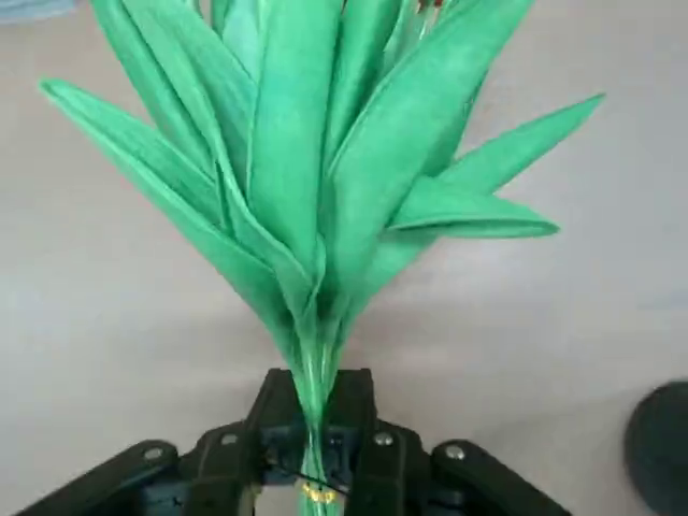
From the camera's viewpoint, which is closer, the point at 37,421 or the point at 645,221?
the point at 645,221

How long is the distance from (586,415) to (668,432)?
42mm

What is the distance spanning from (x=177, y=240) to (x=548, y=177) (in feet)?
0.792

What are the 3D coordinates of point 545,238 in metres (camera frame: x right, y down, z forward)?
(0.123, -0.015, 0.257)

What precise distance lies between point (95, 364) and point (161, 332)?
0.168ft

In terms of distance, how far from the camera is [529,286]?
257mm

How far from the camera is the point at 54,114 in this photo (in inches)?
11.22

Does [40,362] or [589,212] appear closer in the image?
[589,212]

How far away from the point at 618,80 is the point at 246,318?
27.9 cm

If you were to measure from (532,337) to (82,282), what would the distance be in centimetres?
29.6

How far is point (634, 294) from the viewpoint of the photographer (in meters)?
0.252

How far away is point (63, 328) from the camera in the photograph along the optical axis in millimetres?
277

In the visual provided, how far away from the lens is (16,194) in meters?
0.284

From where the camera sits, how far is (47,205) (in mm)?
282

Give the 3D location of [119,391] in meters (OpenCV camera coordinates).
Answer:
(-0.150, 0.086, 0.273)

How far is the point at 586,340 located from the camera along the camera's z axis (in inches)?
9.98

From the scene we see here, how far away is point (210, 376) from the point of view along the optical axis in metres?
0.269

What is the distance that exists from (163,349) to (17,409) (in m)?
0.110

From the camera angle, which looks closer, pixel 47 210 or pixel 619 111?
pixel 619 111

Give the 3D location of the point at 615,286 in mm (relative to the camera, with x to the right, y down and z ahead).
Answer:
(165, 15, 253)

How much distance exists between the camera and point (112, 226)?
0.278 m
